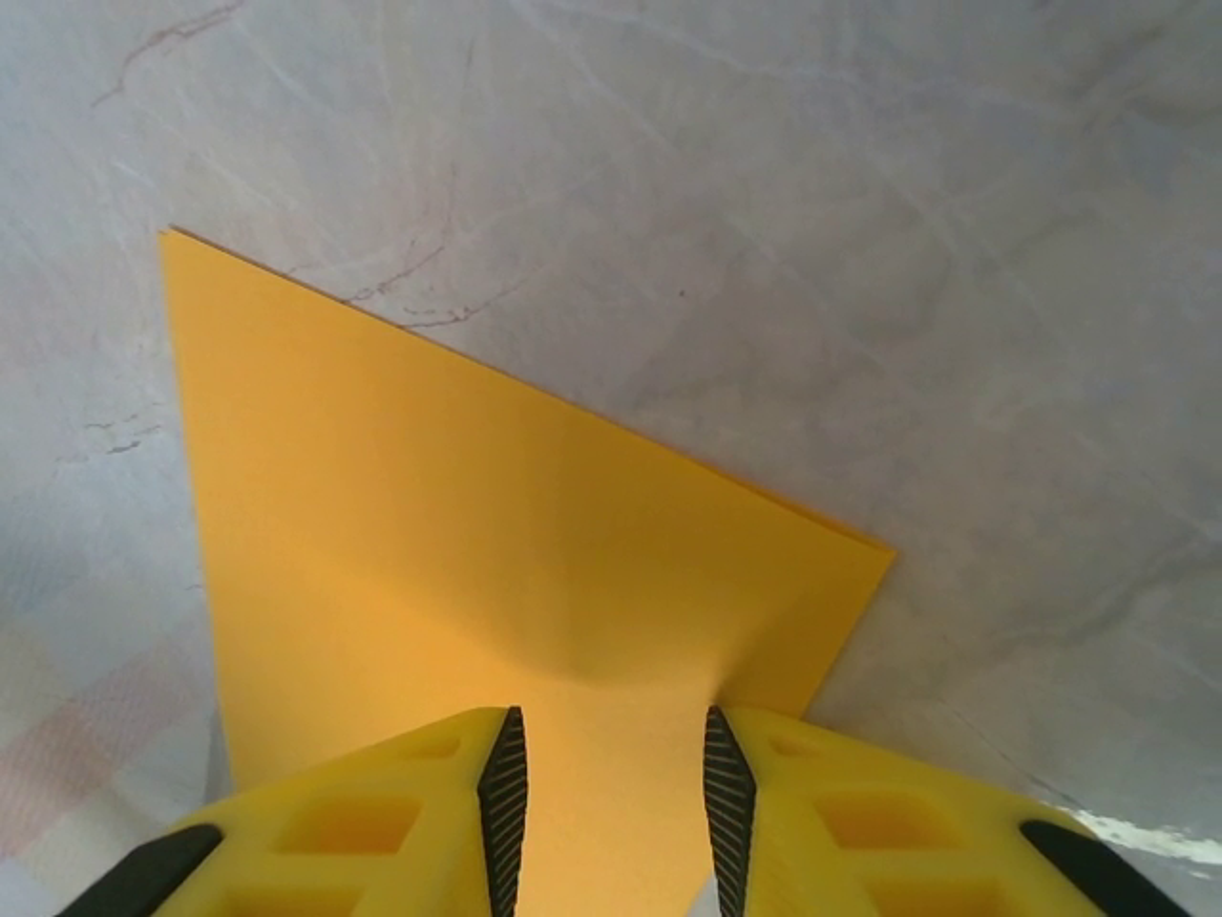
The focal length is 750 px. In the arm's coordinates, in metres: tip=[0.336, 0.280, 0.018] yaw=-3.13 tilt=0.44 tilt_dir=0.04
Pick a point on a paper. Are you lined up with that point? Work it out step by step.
Paper: pixel (434, 539)
Going straight down, the gripper lands at: (633, 710)
Offset right in the picture ≈ -0.029 m
Offset up in the picture ≈ 0.019 m
Picture right, in the arm's axes = (cos(yaw), sin(yaw)) = (cos(-3.13), sin(-3.13)) = (-1.000, -0.012)
Picture up, in the arm's axes = (-sin(yaw), cos(yaw)) = (0.012, -1.000)
Move = offset right × picture right + offset up × picture up = -0.029 × (-1.000, -0.012) + 0.019 × (0.012, -1.000) = (0.029, -0.019) m
Goal = tip + move = (0.336, 0.280) + (0.029, -0.019) = (0.365, 0.261) m
Distance to move = √(0.029² + (-0.019)²) = 0.035 m
Lined up (within 0.02 m)? 0.035 ≥ 0.02, so no
